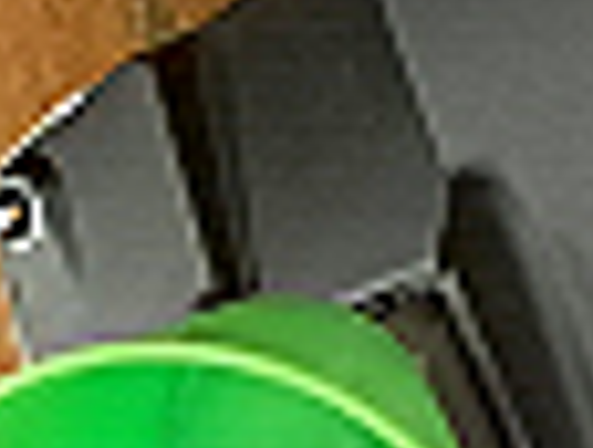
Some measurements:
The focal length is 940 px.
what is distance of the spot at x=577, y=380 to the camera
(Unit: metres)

About 0.454 m.

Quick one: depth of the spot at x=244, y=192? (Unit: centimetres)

About 64.9 cm.

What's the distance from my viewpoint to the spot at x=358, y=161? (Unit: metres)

About 0.578 m.

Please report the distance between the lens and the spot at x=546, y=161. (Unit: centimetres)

About 46.6 cm.

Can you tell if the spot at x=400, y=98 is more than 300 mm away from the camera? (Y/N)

Y.

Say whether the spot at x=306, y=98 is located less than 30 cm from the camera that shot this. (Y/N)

N.

